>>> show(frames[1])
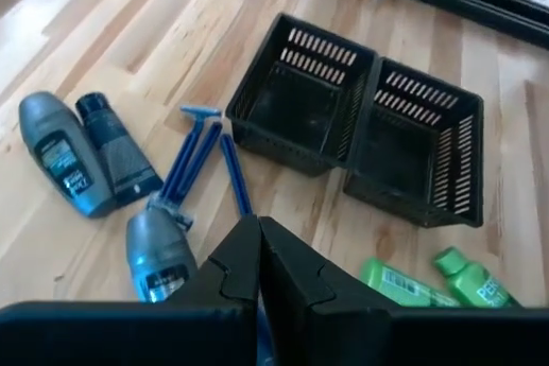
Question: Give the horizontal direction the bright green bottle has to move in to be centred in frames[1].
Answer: left

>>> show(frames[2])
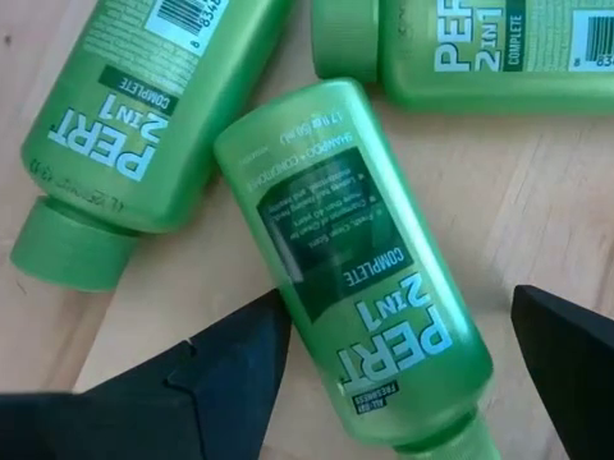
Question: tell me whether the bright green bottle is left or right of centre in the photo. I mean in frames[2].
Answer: left

